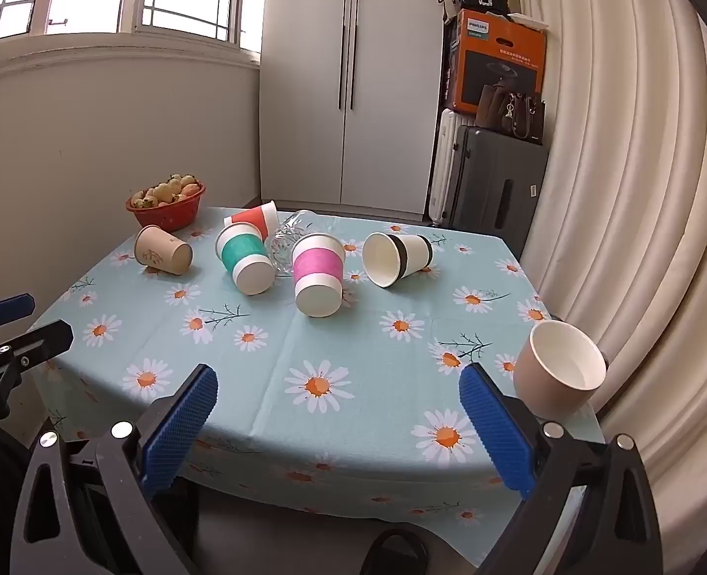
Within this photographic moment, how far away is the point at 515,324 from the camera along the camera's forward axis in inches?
14.95

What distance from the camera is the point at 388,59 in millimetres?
1243

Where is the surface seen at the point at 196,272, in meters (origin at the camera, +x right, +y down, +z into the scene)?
(-0.247, -0.024, 0.429)

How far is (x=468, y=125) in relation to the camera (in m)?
1.19

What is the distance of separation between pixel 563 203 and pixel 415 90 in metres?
0.95

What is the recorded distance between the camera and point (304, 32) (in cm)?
117.8

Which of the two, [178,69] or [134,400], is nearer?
[134,400]

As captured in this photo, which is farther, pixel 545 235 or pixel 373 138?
pixel 373 138

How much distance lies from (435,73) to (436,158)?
0.48 metres

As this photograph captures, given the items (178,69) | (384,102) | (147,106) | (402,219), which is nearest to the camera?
(147,106)

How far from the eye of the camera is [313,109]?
1.44 m

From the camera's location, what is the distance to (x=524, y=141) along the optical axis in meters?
0.97

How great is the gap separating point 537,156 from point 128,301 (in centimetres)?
138.3

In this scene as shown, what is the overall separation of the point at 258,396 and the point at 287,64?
5.572 ft

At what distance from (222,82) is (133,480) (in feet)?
4.99

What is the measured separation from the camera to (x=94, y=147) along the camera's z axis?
1.726 feet

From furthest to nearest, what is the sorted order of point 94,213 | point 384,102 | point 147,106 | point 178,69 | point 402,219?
1. point 402,219
2. point 384,102
3. point 178,69
4. point 147,106
5. point 94,213

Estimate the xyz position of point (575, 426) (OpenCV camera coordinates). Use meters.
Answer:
(0.245, 0.151, 0.236)

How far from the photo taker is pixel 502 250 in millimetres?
570

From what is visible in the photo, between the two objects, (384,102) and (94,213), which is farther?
(384,102)

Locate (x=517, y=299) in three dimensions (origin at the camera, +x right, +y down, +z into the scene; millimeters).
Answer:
(260, 19, 429)

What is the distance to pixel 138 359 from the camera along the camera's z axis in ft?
0.90

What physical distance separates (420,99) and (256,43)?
99.8 cm
